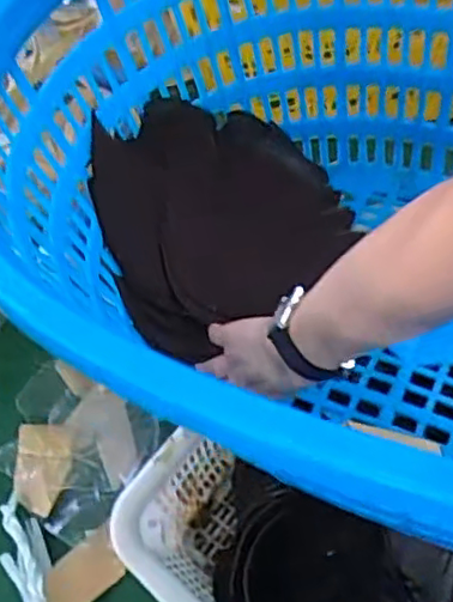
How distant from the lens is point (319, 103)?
72.3 cm

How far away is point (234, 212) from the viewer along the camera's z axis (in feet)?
2.31

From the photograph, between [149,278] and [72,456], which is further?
[72,456]

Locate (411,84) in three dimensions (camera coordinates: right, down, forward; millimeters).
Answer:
(176, -206, 685)

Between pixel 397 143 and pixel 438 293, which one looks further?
pixel 397 143

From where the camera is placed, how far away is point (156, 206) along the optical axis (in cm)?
66.5

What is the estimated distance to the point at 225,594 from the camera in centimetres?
62.1

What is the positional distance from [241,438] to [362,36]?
48.5 cm

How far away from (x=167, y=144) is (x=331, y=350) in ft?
1.06

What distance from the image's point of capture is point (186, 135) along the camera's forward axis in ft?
2.26

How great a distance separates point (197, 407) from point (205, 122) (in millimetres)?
447

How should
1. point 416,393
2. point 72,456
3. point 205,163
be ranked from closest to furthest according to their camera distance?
1. point 416,393
2. point 205,163
3. point 72,456

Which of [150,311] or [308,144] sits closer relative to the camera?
[150,311]

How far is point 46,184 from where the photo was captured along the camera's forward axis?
1.826 ft

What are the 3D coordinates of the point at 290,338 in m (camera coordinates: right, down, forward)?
(0.041, 0.024, 0.464)

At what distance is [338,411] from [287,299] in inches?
6.77

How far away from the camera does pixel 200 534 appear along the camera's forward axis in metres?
0.74

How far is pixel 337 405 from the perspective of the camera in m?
0.62

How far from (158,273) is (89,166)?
111 millimetres

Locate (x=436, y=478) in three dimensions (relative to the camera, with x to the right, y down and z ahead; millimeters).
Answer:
(83, 70, 285)

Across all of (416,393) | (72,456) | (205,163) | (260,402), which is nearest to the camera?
(260,402)

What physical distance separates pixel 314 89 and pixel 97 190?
0.797 ft

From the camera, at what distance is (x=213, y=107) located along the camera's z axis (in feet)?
2.29
